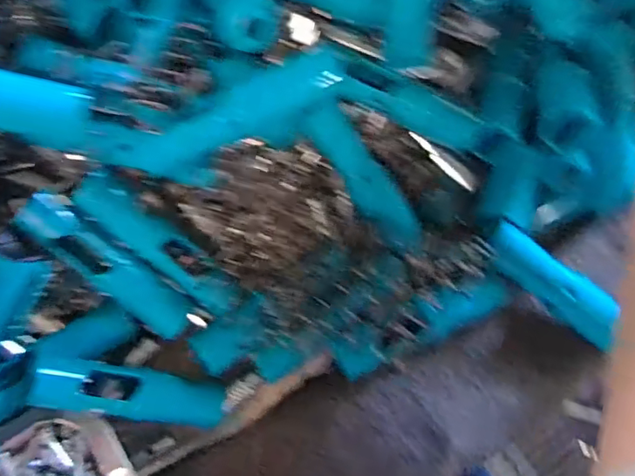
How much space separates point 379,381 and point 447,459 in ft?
0.204

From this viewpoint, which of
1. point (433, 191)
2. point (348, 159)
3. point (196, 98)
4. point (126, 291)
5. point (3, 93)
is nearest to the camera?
point (3, 93)

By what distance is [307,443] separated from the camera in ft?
1.171

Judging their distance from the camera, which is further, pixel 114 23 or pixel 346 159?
pixel 346 159

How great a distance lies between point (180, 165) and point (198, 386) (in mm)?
145

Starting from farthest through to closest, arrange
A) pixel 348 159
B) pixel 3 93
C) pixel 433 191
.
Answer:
pixel 433 191 → pixel 348 159 → pixel 3 93

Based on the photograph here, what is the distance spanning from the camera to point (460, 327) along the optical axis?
0.377 meters

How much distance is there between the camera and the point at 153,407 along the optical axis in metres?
0.324

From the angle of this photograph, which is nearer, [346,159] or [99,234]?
[99,234]

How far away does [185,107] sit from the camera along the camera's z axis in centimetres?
29.9

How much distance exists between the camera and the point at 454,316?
37.2 centimetres

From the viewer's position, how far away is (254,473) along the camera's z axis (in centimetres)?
34.9

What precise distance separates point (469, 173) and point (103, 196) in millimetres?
249

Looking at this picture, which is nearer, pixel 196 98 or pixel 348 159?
pixel 196 98

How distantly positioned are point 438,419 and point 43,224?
0.908ft

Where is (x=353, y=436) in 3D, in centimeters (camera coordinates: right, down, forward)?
(2.1, 12.7, 36.0)

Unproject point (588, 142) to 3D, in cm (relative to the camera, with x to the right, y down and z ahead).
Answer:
(16.8, -6.0, 36.9)

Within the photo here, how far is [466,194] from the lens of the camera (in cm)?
40.3

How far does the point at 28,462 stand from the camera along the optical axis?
30.4 cm

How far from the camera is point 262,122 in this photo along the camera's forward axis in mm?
316

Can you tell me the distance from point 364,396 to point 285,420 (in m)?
0.054

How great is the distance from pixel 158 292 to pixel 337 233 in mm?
132

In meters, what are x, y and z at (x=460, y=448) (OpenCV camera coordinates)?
(0.089, 0.135, 0.368)
